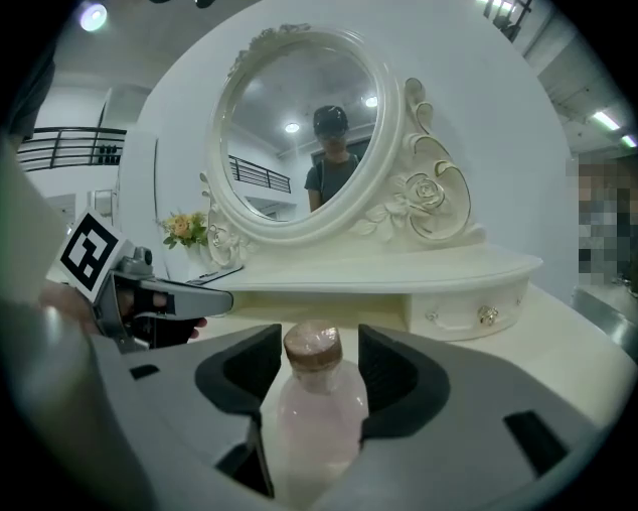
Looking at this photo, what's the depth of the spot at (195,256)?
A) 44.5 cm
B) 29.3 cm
A
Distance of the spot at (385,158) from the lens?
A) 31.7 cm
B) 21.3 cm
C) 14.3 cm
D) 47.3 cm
B
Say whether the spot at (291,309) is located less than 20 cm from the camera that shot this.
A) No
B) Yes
A
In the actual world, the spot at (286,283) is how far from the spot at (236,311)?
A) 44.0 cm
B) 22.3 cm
B
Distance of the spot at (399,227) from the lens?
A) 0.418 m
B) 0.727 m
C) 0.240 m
C
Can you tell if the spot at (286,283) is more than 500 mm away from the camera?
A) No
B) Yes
A
